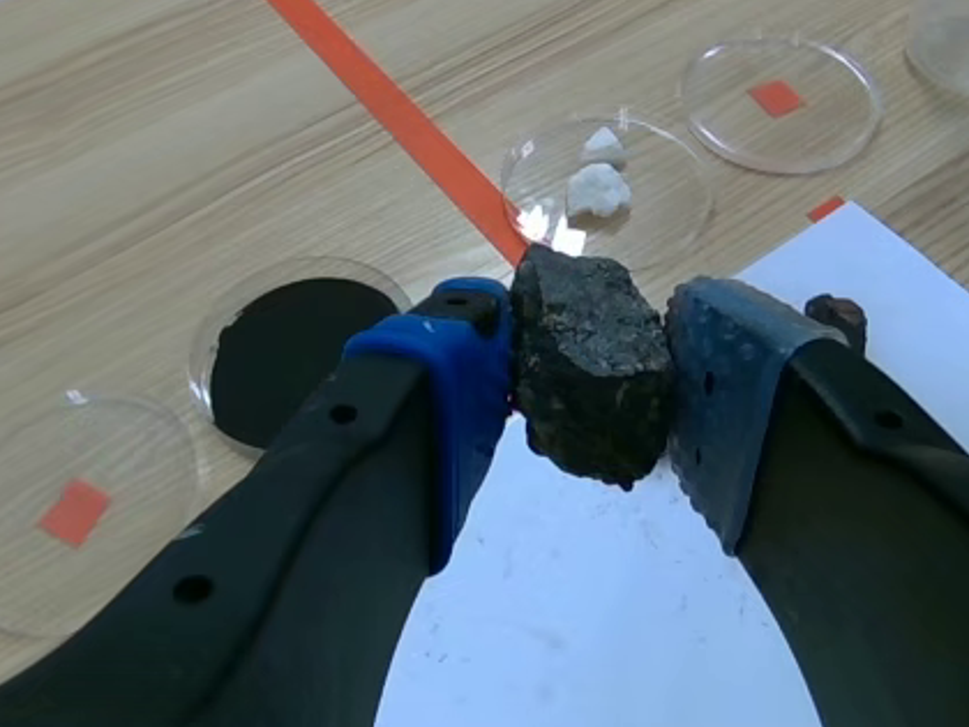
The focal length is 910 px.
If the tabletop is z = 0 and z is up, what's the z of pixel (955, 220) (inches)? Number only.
0.0
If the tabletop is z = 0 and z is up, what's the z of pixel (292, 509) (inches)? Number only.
8.4
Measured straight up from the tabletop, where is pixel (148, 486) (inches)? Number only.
0.0
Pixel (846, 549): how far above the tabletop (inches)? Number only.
7.7
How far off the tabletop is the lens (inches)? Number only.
11.6
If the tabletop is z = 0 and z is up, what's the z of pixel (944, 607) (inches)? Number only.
8.2
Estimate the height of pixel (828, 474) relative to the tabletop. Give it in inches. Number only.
7.8
